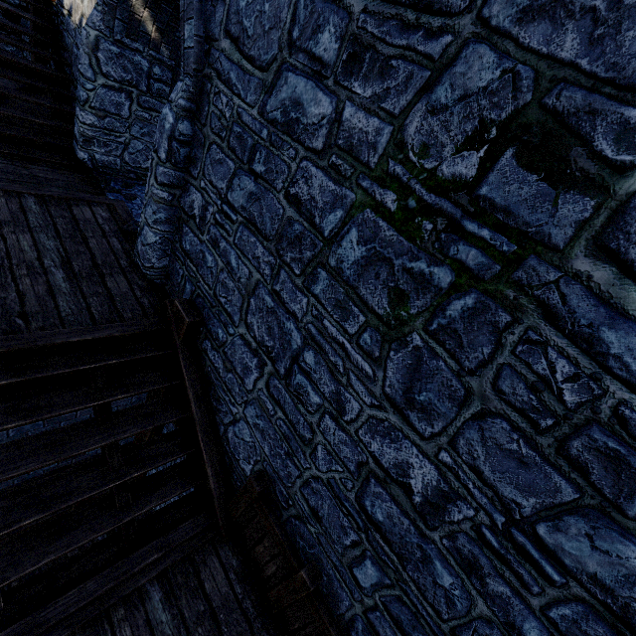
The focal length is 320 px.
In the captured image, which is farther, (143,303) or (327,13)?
(143,303)

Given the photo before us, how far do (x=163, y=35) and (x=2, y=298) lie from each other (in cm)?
488

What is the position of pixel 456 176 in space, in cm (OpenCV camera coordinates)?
(77, -79, 177)

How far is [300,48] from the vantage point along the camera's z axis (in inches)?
94.6

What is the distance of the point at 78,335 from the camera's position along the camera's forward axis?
11.1ft

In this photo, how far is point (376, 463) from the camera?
237 cm

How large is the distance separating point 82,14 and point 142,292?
210 inches

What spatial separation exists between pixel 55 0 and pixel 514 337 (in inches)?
408

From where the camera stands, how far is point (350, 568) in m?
2.68

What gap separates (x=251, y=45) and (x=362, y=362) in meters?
2.87

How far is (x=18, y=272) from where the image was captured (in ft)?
11.9

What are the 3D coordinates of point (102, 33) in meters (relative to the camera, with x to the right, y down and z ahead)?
(-3.27, -4.33, 4.83)

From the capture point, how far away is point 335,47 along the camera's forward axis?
2199 millimetres

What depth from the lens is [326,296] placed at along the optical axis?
2.51 meters

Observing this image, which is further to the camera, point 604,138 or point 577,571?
point 577,571

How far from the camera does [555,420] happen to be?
5.23 ft

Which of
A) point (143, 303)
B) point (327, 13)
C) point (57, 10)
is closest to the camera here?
point (327, 13)

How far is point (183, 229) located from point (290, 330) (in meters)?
2.19

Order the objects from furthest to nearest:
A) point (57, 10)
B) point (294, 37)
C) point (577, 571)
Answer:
point (57, 10), point (294, 37), point (577, 571)

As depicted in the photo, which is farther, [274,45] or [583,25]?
[274,45]

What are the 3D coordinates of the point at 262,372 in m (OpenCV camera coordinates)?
(-0.55, 0.54, 3.19)

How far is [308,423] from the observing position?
9.27 feet

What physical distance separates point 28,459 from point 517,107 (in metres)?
4.44
